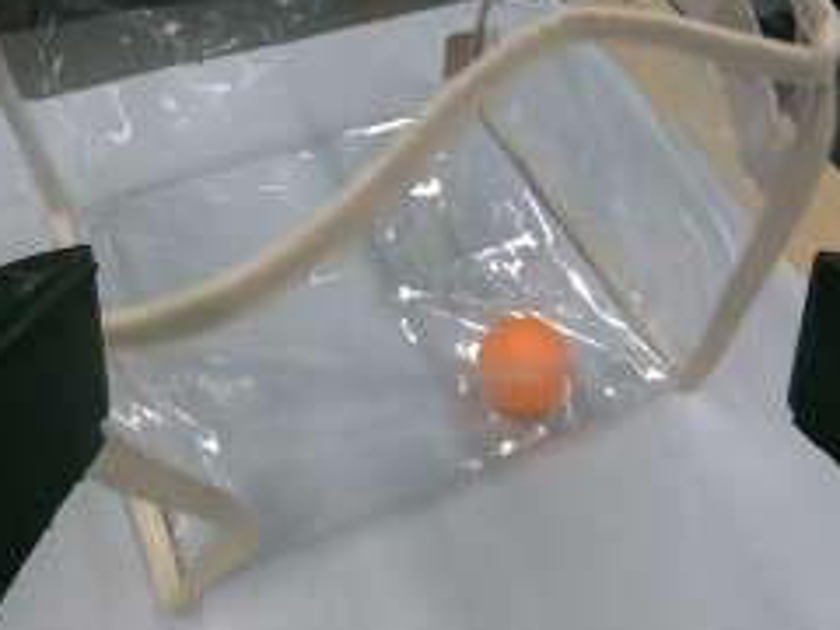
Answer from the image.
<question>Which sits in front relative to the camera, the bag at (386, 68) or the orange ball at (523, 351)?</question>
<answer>the orange ball</answer>
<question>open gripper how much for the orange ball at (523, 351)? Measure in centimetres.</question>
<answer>roughly 3.8 centimetres</answer>
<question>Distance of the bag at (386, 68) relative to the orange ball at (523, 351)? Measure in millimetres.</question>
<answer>roughly 213 millimetres</answer>
